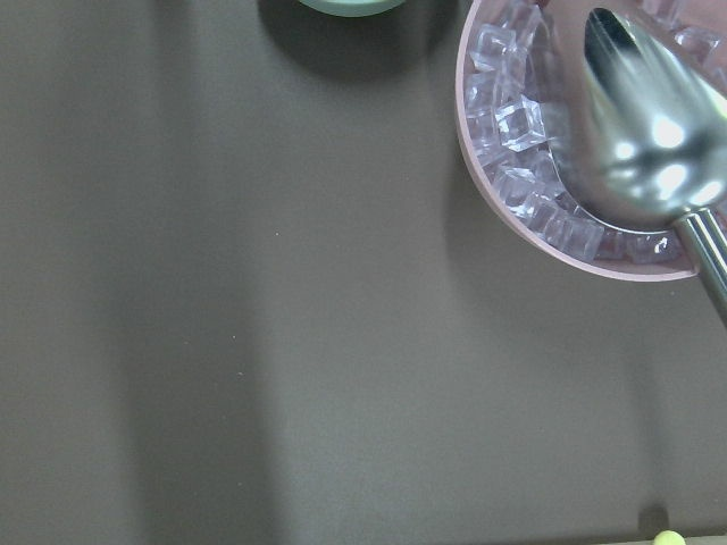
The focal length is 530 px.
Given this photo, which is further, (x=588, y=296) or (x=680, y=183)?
(x=588, y=296)

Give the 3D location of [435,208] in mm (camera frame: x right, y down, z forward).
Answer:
(49, -43, 364)

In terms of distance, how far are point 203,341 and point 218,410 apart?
0.159 feet

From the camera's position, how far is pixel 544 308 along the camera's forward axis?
1.206 ft

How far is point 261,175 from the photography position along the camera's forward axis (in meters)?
0.359

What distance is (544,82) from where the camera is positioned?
310mm

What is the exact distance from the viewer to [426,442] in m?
0.365

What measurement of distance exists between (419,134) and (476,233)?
79 millimetres

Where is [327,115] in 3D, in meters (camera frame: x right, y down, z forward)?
(-0.026, -0.107, 0.360)

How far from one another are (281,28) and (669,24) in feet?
0.813

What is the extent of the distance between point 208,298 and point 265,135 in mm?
117

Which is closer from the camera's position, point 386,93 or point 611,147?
point 611,147

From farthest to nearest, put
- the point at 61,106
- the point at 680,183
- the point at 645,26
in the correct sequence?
the point at 61,106, the point at 645,26, the point at 680,183

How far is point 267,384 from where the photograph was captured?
1.181ft

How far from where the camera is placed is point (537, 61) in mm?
314

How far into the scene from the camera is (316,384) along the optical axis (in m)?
0.361

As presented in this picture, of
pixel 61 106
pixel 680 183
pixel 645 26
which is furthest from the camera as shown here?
pixel 61 106

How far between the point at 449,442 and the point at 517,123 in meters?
0.216

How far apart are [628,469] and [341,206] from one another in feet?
0.902

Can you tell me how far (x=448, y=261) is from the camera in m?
0.365

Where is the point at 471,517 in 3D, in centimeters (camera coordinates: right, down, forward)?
(7.5, 17.2, 36.6)

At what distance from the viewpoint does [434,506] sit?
14.37 inches
